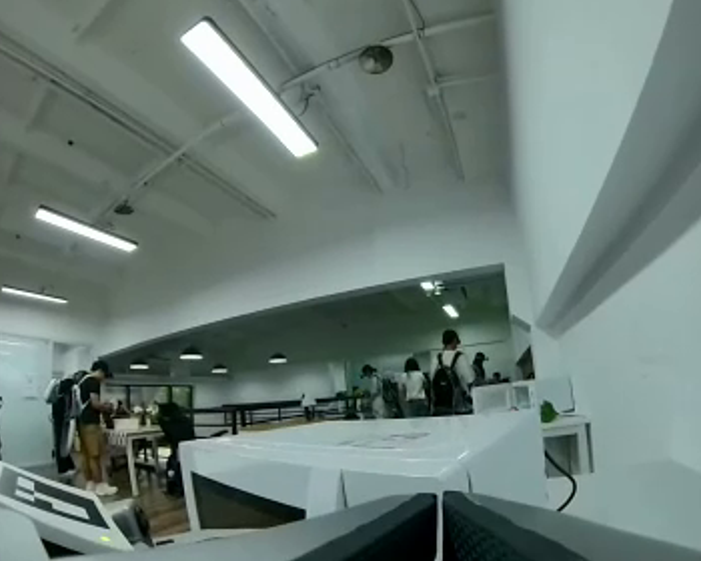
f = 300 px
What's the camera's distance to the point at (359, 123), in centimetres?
about 252.0 cm
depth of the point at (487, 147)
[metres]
about 2.495 m
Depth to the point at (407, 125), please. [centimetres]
about 259.0 cm
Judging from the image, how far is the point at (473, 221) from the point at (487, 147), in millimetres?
about 705 mm
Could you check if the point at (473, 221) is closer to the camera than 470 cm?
yep
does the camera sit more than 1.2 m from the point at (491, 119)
yep
